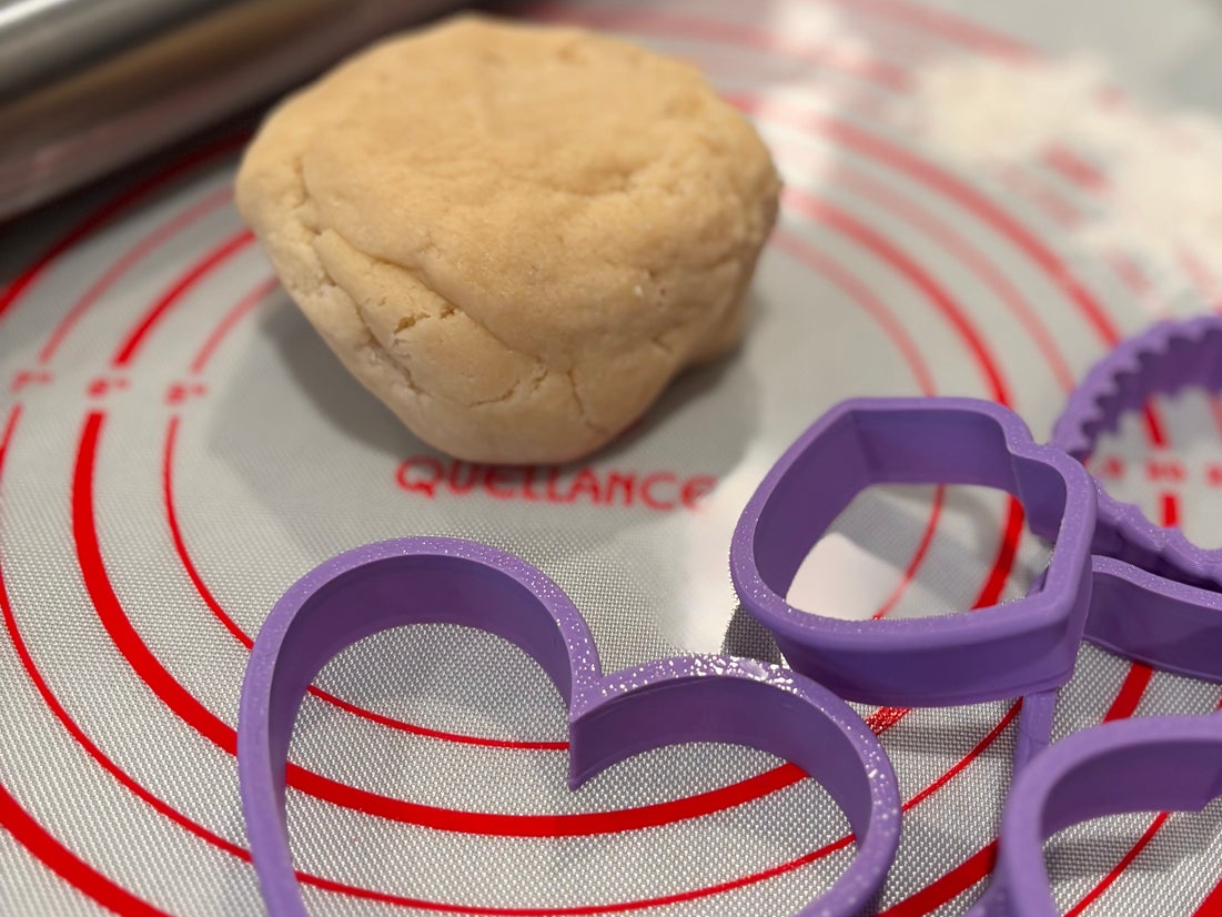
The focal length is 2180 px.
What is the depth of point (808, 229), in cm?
38.3
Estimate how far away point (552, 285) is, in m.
0.311
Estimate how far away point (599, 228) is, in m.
0.316
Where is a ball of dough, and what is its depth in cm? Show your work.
Position in the image: (514, 228)
Opposite edges: (235, 193), (754, 258)
Span in the image = √((754 - 235)² + (258 - 193)²) = 523 px
Physical span ≈ 7.7 cm
Distance from the camera = focal length · physical span / span in the image = 2180 · 7.7 / 523 = 32.1 cm
